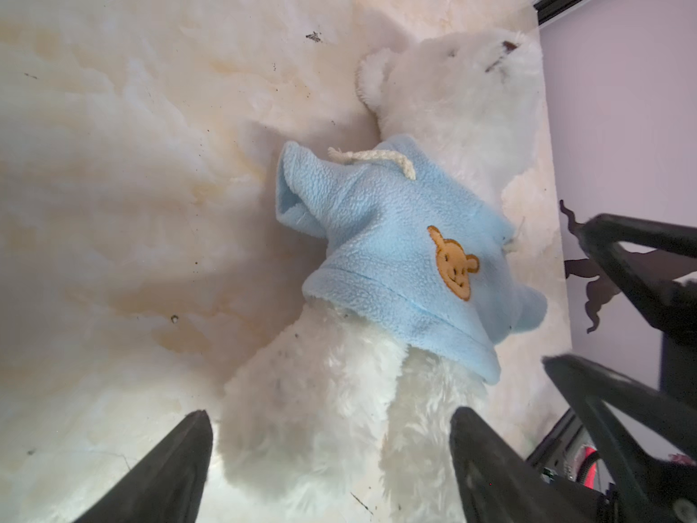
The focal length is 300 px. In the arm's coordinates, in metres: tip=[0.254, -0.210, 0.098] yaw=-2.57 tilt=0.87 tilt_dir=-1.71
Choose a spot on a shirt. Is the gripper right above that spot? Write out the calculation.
Shirt: at (369, 223)
Spot straight below the gripper: (224, 378)
Offset right in the picture ≈ 0.042 m
Offset up in the picture ≈ 0.073 m
Picture right, in the arm's axes = (cos(yaw), sin(yaw)) = (cos(-2.57), sin(-2.57)) = (-0.841, -0.541)
Picture up, in the arm's axes = (-sin(yaw), cos(yaw)) = (0.541, -0.841)
Move = offset right · picture right + offset up · picture up = 0.042 · (-0.841, -0.541) + 0.073 · (0.541, -0.841) = (0.004, -0.084) m
Goal = tip + move = (0.254, -0.210) + (0.004, -0.084) = (0.258, -0.294) m
Distance to move = √(0.004² + (-0.084)²) = 0.084 m
Lined up (within 0.02 m)? 0.084 ≥ 0.02, so no
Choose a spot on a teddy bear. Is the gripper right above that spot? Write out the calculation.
Teddy bear: at (443, 107)
Spot straight below the gripper: (224, 378)
Offset right in the picture ≈ 0.105 m
Offset up in the picture ≈ 0.152 m
Picture right, in the arm's axes = (cos(yaw), sin(yaw)) = (cos(-2.57), sin(-2.57)) = (-0.841, -0.541)
Picture up, in the arm's axes = (-sin(yaw), cos(yaw)) = (0.541, -0.841)
Move = offset right · picture right + offset up · picture up = 0.105 · (-0.841, -0.541) + 0.152 · (0.541, -0.841) = (-0.006, -0.185) m
Goal = tip + move = (0.254, -0.210) + (-0.006, -0.185) = (0.248, -0.395) m
Distance to move = √((-0.006)² + (-0.185)²) = 0.185 m
Lined up (within 0.02 m)? 0.185 ≥ 0.02, so no
